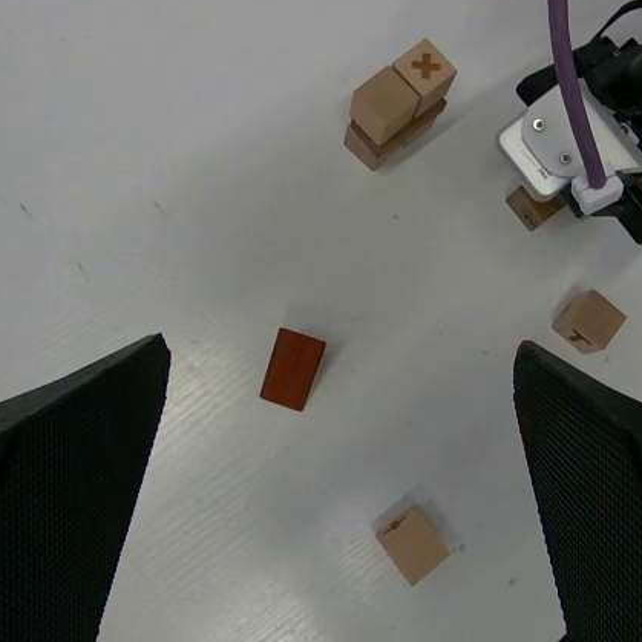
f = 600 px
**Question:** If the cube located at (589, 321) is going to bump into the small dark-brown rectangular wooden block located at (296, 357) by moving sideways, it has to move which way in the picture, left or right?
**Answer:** left

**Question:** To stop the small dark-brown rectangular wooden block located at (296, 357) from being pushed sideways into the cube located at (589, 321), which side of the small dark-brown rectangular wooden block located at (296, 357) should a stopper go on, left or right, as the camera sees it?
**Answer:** right

